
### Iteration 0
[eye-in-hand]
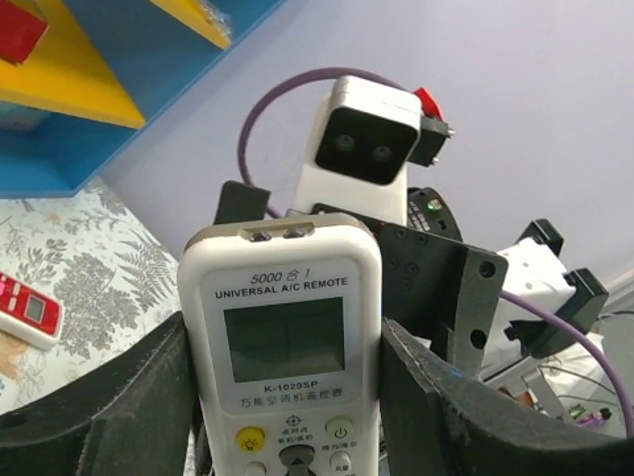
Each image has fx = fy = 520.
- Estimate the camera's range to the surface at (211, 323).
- The distance between the lens and the surface at (211, 323) is 0.12 metres.

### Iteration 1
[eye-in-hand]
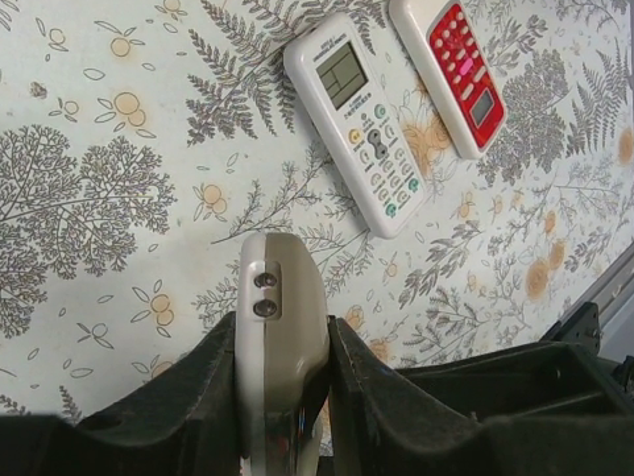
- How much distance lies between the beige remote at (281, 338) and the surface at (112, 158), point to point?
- The straight-line distance between the beige remote at (281, 338) and the surface at (112, 158) is 0.16 metres.
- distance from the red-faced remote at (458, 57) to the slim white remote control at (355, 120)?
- The actual distance between the red-faced remote at (458, 57) and the slim white remote control at (355, 120) is close to 0.11 metres.
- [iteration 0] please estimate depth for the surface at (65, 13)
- Measured from the camera, the surface at (65, 13) is 0.59 metres away.
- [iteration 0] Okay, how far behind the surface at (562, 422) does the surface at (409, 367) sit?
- The surface at (409, 367) is farther from the camera than the surface at (562, 422) by 0.03 metres.

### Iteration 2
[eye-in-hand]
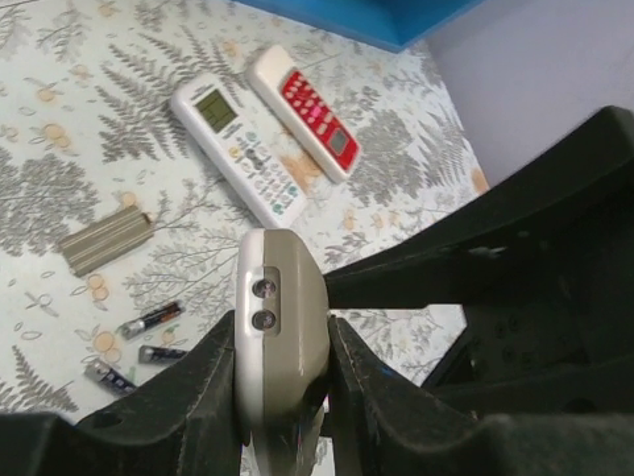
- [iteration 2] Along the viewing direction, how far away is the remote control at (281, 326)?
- From the lens, the remote control at (281, 326) is about 0.11 metres away.

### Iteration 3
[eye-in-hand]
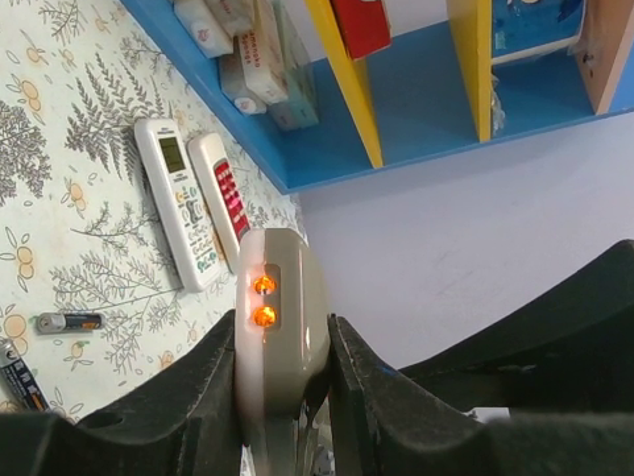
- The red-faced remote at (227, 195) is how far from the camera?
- The range from the camera to the red-faced remote at (227, 195) is 0.48 metres.
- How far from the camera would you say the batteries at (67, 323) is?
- As far as I can tell, the batteries at (67, 323) are 0.26 metres from the camera.

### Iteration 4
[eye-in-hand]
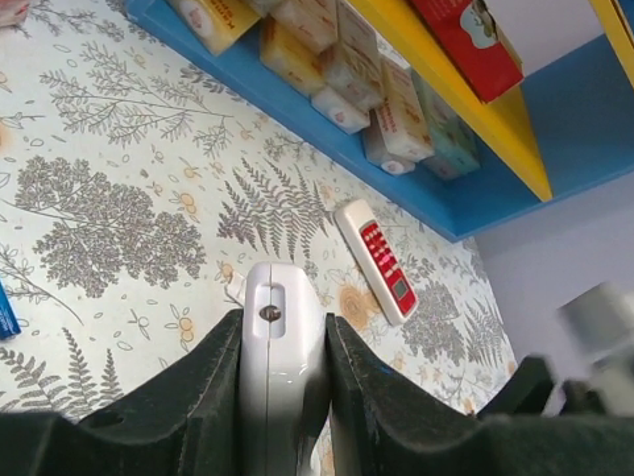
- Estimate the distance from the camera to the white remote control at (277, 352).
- The white remote control at (277, 352) appears at a camera distance of 0.11 metres.
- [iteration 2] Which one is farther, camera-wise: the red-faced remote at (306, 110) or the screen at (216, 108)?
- Of the red-faced remote at (306, 110) and the screen at (216, 108), the more distant from the viewpoint is the red-faced remote.
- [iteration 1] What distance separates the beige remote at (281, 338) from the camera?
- The camera depth at the beige remote at (281, 338) is 0.11 metres.
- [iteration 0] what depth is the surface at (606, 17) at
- The z-distance from the camera to the surface at (606, 17) is 0.69 metres.
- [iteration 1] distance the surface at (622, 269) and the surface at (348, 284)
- The straight-line distance between the surface at (622, 269) and the surface at (348, 284) is 0.45 metres.
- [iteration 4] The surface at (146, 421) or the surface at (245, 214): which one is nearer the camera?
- Of the two, the surface at (146, 421) and the surface at (245, 214), the one nearest the camera is the surface at (146, 421).
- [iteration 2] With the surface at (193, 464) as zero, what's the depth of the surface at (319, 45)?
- Depth-wise, the surface at (319, 45) exceeds the surface at (193, 464) by 0.47 metres.
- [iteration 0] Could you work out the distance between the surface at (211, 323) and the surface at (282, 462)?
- The real-world distance between the surface at (211, 323) and the surface at (282, 462) is approximately 0.05 metres.
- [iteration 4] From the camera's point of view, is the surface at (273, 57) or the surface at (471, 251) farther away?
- Of the pair the surface at (471, 251) and the surface at (273, 57), the one farther out is the surface at (471, 251).
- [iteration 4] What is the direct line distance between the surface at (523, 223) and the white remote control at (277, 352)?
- The distance from the surface at (523, 223) to the white remote control at (277, 352) is 0.78 metres.
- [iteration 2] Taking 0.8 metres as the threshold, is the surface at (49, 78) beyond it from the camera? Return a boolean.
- false
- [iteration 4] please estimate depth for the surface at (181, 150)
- The range from the camera to the surface at (181, 150) is 0.39 metres.
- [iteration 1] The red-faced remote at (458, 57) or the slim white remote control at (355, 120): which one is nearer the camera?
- Between the slim white remote control at (355, 120) and the red-faced remote at (458, 57), the nearer to the camera turns out to be the slim white remote control.
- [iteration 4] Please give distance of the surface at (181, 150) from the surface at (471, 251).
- The surface at (181, 150) and the surface at (471, 251) are 0.52 metres apart.
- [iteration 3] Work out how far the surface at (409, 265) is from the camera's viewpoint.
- The camera's distance to the surface at (409, 265) comes out to 0.81 metres.
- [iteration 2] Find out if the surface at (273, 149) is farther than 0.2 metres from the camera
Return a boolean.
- true
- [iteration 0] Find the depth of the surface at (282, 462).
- The estimated depth of the surface at (282, 462) from the camera is 0.14 metres.
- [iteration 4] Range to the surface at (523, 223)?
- The surface at (523, 223) sits 0.81 metres from the camera.
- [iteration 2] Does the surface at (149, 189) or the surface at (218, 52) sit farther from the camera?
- Comparing the surface at (218, 52) and the surface at (149, 189), the more distant object is the surface at (218, 52).
